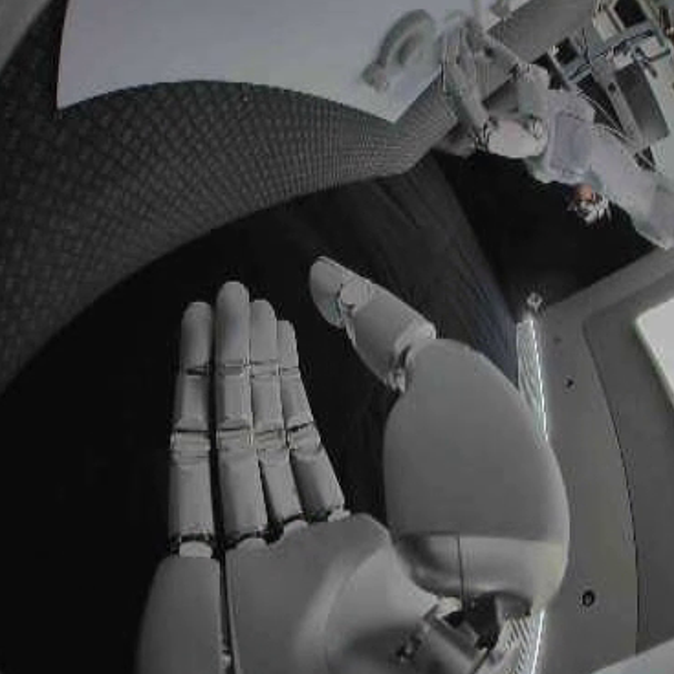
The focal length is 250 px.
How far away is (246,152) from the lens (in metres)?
0.186

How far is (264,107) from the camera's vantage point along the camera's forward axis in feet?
0.521

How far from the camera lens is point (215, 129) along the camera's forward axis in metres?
0.141

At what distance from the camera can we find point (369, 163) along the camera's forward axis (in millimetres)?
422

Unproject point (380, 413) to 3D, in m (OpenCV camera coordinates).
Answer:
(0.124, 0.175, 0.686)

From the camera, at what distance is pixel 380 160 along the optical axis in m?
0.444

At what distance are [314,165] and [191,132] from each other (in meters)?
0.191

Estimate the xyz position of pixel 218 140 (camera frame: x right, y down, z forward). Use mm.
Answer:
(-87, -117, 152)

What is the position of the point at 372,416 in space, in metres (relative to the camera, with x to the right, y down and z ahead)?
(0.100, 0.178, 0.667)

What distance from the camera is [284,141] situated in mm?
212

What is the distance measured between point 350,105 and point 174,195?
0.191 m

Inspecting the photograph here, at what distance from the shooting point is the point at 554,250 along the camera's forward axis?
202.5 centimetres

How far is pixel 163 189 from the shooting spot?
142 millimetres

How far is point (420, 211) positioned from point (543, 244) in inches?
71.85

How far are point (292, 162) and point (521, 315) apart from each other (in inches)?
134.81

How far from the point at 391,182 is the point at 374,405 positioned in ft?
3.623

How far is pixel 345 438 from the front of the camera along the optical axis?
23.30 inches

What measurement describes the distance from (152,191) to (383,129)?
334 mm
